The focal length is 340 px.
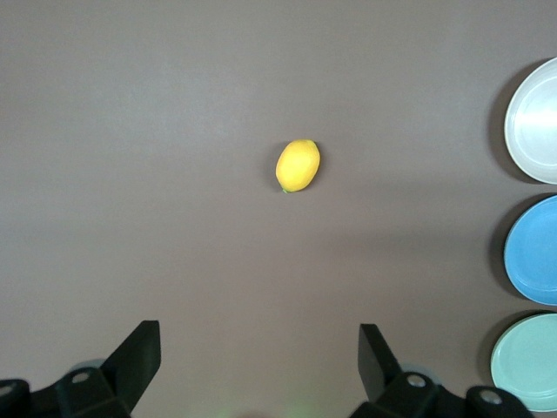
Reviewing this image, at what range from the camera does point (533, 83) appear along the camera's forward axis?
51.7 cm

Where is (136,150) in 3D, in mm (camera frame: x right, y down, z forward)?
(-251, -108, 582)

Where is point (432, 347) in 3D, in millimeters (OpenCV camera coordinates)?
(286, 255, 632)

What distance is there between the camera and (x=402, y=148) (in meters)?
0.56

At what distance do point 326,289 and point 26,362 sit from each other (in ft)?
2.04

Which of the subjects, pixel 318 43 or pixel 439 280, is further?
pixel 439 280

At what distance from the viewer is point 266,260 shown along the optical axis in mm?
613

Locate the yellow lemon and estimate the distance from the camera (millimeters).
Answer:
[298,165], 520 millimeters

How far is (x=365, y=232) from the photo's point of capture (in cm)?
59.4

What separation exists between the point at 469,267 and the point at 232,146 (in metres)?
0.47

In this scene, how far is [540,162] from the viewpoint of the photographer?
543mm

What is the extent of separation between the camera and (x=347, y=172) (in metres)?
0.57

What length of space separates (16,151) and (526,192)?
2.921ft

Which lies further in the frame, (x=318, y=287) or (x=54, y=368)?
(x=54, y=368)

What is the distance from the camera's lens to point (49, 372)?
680mm

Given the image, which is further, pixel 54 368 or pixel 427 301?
pixel 54 368

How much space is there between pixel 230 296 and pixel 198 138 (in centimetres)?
29.2

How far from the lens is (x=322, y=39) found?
0.53 meters
